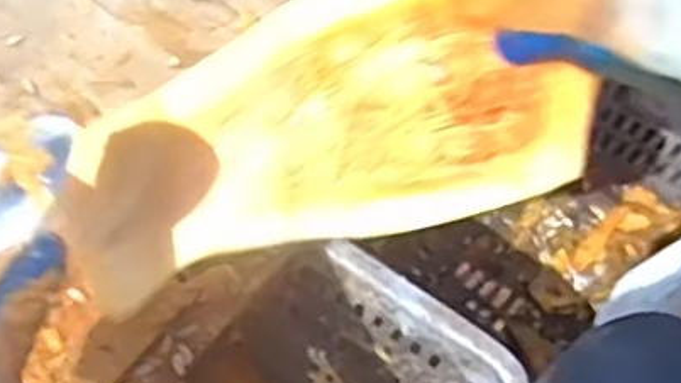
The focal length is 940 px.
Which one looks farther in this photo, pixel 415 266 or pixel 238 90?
pixel 415 266

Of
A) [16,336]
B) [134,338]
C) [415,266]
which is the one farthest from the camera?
[415,266]

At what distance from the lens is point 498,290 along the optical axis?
97.8 centimetres

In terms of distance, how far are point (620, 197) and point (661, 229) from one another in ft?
0.203

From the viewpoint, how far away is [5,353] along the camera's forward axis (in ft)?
1.182

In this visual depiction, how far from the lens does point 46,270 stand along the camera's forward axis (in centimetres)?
38.8

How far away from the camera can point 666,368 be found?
453 millimetres

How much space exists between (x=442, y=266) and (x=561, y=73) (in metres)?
0.566

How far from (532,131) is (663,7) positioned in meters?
0.083

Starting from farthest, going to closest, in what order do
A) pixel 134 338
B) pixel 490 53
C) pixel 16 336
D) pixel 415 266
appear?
pixel 415 266
pixel 134 338
pixel 490 53
pixel 16 336

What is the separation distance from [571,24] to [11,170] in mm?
240

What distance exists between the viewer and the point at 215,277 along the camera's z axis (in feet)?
1.970

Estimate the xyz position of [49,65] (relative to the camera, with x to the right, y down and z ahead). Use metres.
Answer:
(-0.206, -0.089, 0.658)

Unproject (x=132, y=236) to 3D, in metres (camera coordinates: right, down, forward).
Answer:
(-0.109, 0.024, 0.491)

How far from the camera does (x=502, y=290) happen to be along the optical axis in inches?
38.52

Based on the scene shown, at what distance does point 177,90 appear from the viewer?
1.571ft

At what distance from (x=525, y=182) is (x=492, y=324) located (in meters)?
0.536

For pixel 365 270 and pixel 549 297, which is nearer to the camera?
pixel 365 270

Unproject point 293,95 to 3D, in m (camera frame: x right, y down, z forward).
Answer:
(-0.024, -0.049, 0.477)

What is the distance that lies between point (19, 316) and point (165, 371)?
208 mm

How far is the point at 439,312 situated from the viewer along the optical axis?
25.83 inches

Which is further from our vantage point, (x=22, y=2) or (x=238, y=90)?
(x=22, y=2)

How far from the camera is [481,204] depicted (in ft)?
1.474
